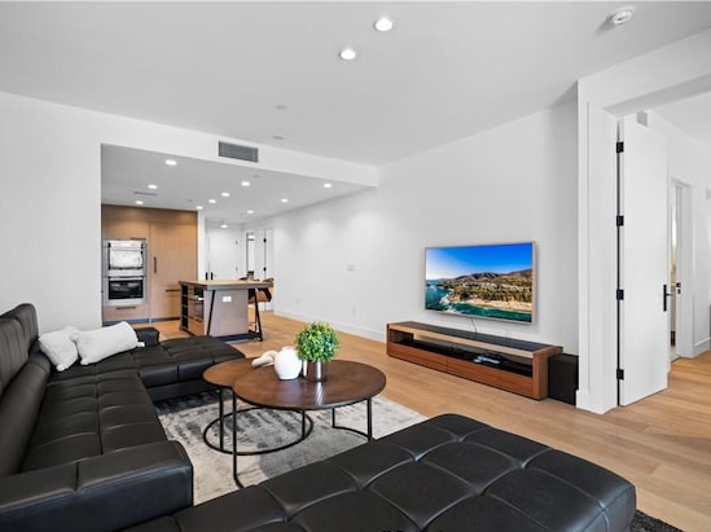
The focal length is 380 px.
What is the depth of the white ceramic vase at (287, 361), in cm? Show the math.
Endpoints: (287, 346), (287, 380)
Real span ≈ 21.7 cm
Apparent span = 380 − 346 = 34 px
Distance = focal length × real span ÷ apparent span = 380 × 21.7 ÷ 34 = 242.5 cm
